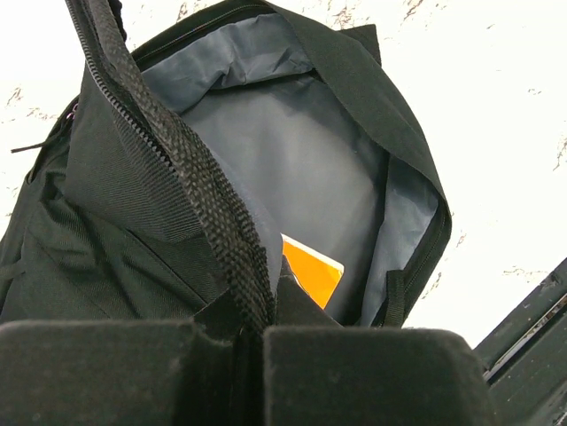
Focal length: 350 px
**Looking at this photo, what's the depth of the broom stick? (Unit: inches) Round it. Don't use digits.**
Can't see any broom stick.

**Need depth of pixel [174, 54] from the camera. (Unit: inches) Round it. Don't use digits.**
Ten inches.

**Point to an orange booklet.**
[312, 271]

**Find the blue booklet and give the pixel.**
Blue booklet not found.

